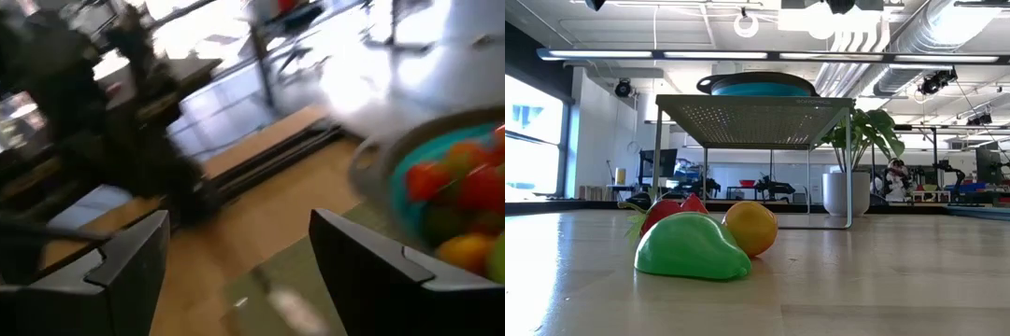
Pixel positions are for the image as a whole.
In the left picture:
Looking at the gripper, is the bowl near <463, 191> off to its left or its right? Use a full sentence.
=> From the hand's current position, the bowl near <463, 191> is to the right.
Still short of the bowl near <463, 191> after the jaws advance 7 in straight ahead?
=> Nope
